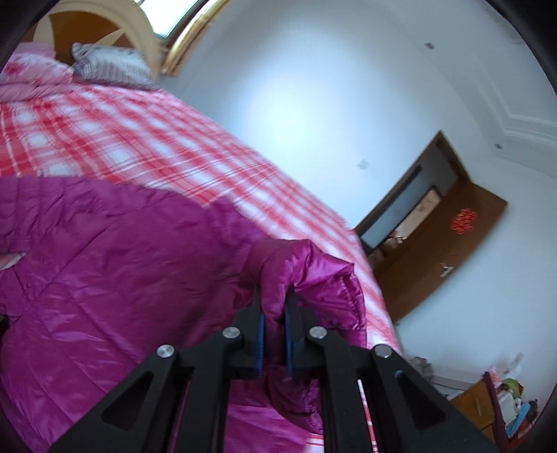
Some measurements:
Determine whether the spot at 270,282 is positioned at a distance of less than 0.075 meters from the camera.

No.

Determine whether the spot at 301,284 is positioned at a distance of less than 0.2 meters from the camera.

Yes.

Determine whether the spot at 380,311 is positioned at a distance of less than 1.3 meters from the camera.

Yes.

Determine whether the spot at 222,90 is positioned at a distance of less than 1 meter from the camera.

No.

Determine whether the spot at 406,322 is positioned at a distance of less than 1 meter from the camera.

No.

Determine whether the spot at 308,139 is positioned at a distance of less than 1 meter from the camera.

No.

